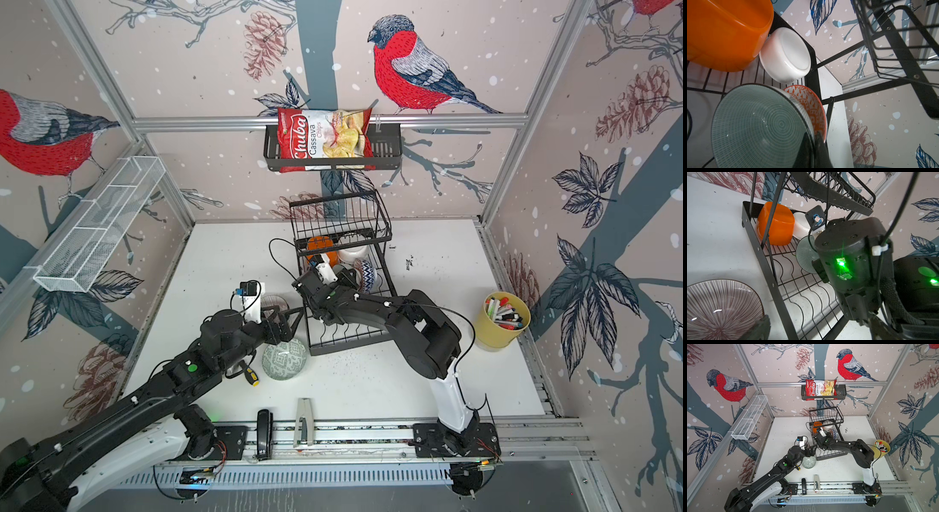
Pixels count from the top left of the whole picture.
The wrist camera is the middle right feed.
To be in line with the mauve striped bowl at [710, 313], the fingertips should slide 165 mm to the left.
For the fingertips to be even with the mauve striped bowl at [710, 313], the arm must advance 46 mm.
